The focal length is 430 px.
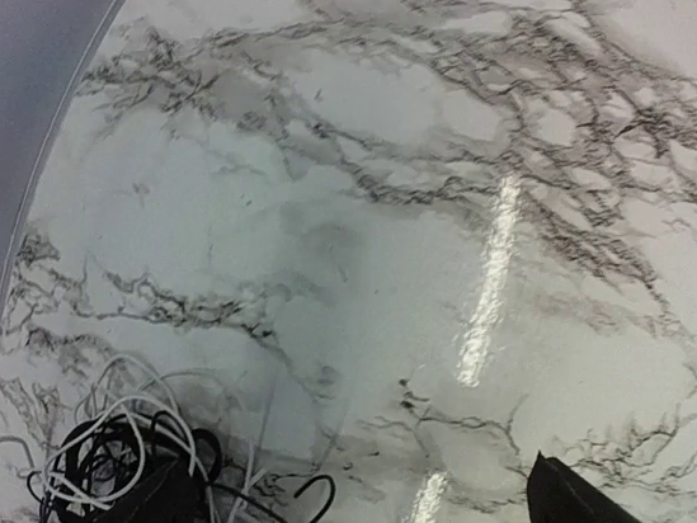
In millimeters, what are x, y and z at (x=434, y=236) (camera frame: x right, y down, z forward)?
(39, -11, 191)

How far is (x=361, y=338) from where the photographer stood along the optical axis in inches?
7.41

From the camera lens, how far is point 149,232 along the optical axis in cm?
20.9

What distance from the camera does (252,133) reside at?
21.1cm

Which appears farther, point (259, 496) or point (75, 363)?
point (75, 363)

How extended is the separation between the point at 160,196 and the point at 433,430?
0.179 m

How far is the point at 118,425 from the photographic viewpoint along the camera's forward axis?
0.560 feet

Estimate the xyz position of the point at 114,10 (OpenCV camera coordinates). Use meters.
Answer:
(-0.171, -0.183, 0.245)

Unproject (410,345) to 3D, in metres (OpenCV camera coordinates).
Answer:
(0.027, 0.037, 0.185)

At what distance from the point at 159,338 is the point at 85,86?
17.8cm

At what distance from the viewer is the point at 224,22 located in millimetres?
226

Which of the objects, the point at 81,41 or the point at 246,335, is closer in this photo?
the point at 246,335

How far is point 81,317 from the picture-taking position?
0.679ft

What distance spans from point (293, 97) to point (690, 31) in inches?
10.40

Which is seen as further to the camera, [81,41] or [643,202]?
[81,41]

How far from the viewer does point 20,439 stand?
201 mm

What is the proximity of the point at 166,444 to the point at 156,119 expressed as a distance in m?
0.173

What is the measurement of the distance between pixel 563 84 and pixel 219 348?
0.729 feet

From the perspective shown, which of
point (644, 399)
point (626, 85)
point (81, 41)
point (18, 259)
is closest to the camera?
point (644, 399)

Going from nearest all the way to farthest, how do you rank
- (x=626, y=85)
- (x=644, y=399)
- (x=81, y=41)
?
(x=644, y=399) < (x=626, y=85) < (x=81, y=41)

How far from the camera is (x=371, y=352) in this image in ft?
0.612

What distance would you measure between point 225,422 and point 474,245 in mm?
143

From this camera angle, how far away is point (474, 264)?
18.7 centimetres
